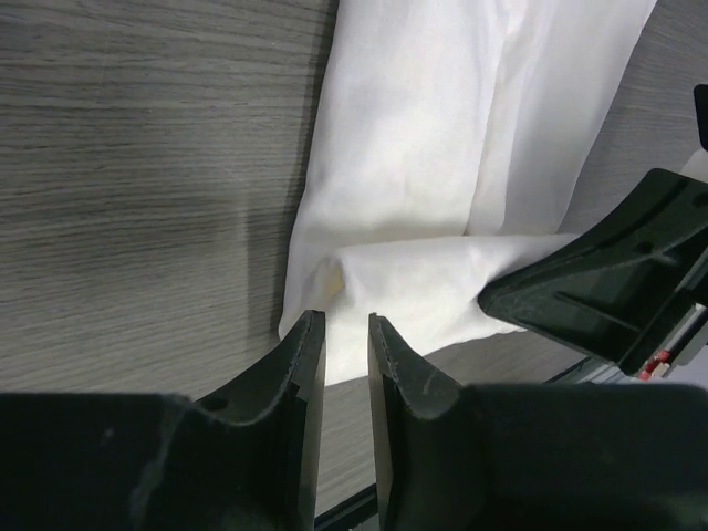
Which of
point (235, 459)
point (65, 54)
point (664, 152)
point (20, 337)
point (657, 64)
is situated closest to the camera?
point (235, 459)

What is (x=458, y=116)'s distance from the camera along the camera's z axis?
20.1 centimetres

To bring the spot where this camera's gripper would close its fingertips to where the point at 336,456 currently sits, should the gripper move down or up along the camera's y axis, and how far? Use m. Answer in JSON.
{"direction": "down", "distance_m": 0.104}

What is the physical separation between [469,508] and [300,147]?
0.158 m

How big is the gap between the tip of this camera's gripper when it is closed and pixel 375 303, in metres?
0.040

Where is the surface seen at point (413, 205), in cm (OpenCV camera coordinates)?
(2.8, -3.0, 21.0)

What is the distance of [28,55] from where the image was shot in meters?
0.113

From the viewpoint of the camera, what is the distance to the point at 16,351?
140 mm

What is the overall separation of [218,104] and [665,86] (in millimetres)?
388

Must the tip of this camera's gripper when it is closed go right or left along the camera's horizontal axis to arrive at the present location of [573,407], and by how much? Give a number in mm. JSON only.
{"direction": "right", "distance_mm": 20}

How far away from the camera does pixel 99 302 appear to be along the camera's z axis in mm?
150

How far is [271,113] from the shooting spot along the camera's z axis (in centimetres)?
16.0

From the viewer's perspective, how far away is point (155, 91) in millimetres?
134

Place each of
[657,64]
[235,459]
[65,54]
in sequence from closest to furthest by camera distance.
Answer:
[235,459]
[65,54]
[657,64]

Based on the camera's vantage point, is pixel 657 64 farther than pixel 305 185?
Yes

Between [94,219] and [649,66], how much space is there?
0.390 m

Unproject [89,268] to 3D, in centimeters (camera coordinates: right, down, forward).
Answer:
(-8.8, 0.0, 14.3)

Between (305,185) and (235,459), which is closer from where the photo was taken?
(235,459)

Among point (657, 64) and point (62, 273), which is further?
point (657, 64)

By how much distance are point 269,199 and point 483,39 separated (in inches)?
4.79

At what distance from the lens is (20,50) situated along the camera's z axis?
0.112m

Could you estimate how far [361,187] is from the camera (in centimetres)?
18.4

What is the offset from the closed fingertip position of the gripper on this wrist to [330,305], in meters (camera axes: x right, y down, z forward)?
(-0.007, -0.003, 0.030)

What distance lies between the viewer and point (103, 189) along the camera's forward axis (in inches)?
5.37

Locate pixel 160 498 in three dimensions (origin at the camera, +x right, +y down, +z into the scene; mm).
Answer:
(-13, 16, 30)

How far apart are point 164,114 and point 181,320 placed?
0.078 m

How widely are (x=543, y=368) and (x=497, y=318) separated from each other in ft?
0.881
